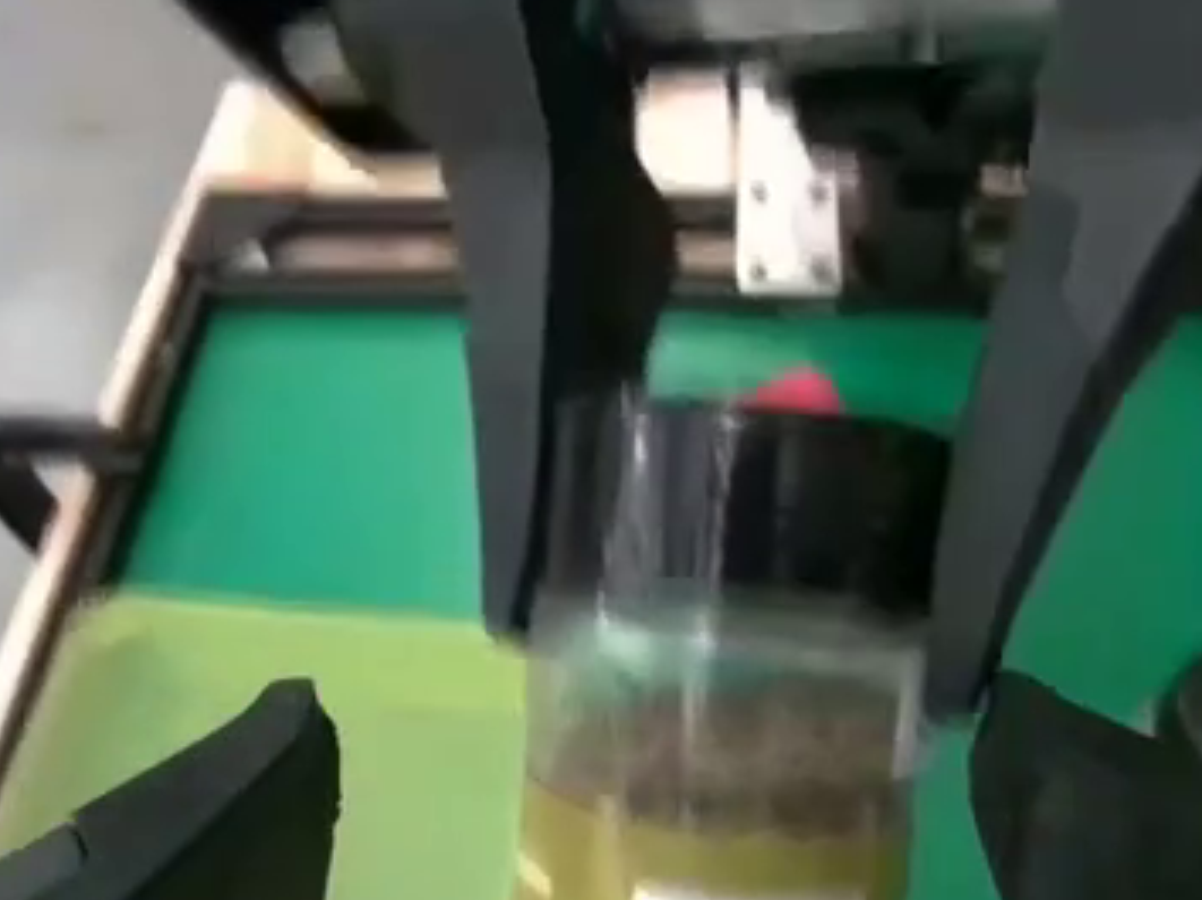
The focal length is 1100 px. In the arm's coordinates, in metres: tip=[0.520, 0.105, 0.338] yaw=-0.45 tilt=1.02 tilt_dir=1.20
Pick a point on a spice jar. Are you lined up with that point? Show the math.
Spice jar: at (724, 660)
Going straight down, the gripper lands at: (651, 739)
Offset right in the image ~ 0.008 m
Offset up in the image ~ 0.003 m
Image right, in the arm's axes = (cos(yaw), sin(yaw)) = (cos(-0.45), sin(-0.45)) = (0.900, -0.435)
Image up, in the arm's axes = (-sin(yaw), cos(yaw)) = (0.435, 0.900)
Move = offset right * image right + offset up * image up = 0.008 * (0.900, -0.435) + 0.003 * (0.435, 0.900) = (0.009, -0.001) m
Target = tip + move = (0.520, 0.105) + (0.009, -0.001) = (0.529, 0.104) m
Length of the move = sqrt(0.009**2 + (-0.001)**2) = 0.009 m
Lined up (within 0.02 m)? 0.009 < 0.02, so yes
